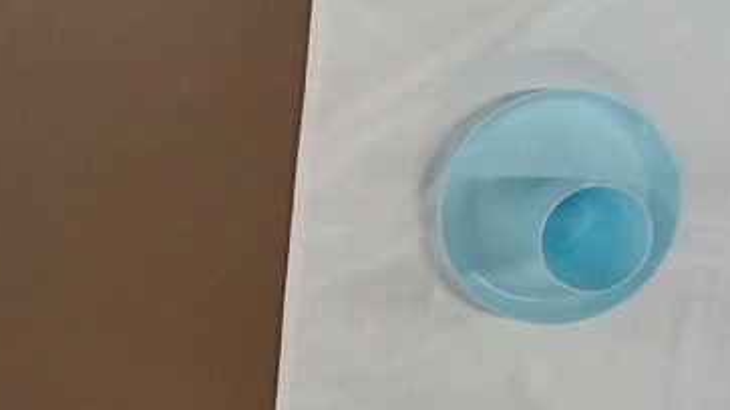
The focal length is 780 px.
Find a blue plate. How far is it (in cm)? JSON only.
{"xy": [586, 135], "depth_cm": 59.4}
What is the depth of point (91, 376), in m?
0.651
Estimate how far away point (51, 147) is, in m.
0.607
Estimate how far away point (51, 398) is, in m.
0.657
